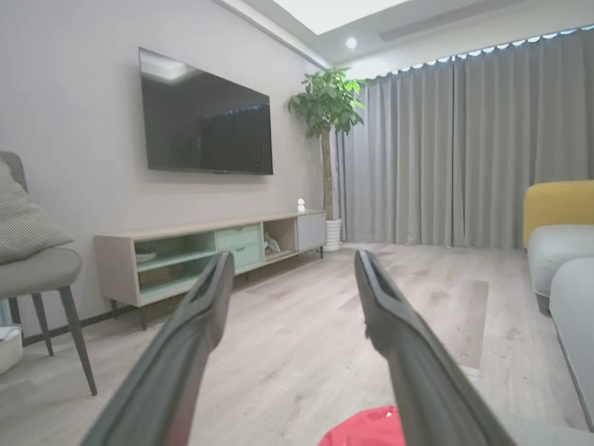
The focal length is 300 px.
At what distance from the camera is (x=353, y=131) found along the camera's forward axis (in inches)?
157.08

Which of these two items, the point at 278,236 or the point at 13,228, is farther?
the point at 278,236

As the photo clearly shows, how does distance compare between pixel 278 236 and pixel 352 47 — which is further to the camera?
pixel 352 47

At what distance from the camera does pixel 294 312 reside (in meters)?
1.737

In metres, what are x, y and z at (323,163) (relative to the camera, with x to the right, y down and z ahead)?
(0.303, -0.664, 3.460)

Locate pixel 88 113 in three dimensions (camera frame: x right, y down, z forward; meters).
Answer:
(-1.171, -0.616, 1.681)

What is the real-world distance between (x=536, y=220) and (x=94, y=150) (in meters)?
3.259

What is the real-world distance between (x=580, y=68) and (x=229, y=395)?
3.911m

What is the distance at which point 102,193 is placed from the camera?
68.65 inches

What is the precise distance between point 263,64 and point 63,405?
2898 mm

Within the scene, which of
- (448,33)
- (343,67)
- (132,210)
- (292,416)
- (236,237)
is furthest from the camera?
(343,67)

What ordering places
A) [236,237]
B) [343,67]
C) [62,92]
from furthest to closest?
[343,67] > [236,237] > [62,92]

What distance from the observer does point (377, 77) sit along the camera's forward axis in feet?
12.393

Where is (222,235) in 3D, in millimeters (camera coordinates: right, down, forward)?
(-497, 86, 2015)

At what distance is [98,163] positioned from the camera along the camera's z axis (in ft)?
5.656

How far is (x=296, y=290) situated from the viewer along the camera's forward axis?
84.23 inches

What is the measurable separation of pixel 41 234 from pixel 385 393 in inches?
55.41

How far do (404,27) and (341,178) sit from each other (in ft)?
5.859

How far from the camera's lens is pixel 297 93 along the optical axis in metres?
3.248

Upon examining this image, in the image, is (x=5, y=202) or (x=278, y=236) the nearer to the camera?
(x=5, y=202)

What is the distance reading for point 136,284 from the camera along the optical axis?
5.045ft

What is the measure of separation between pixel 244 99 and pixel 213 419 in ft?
7.621

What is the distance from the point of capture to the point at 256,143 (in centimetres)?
267.0
